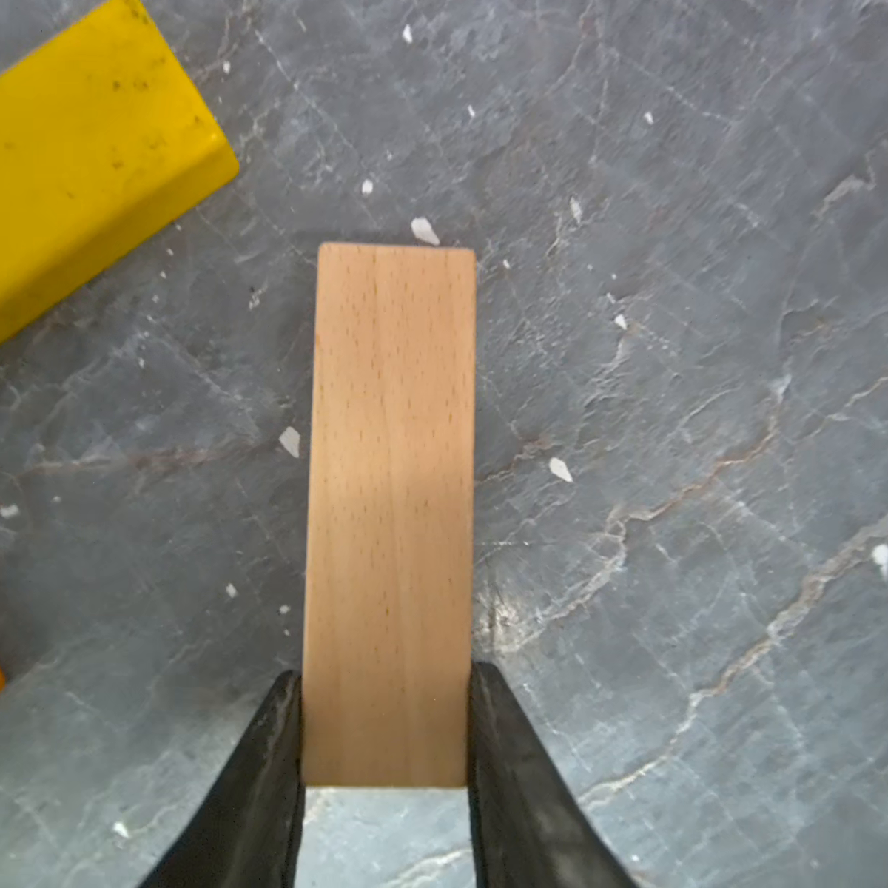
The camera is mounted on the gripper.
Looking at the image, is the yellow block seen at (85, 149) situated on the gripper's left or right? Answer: Left
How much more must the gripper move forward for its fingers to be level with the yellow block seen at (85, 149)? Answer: 1.3 inches
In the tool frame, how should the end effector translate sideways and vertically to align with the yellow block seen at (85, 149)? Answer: Left 2.0 inches, up 3.5 inches
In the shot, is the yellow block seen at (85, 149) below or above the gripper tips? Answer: Above
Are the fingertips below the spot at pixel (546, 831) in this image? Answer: No
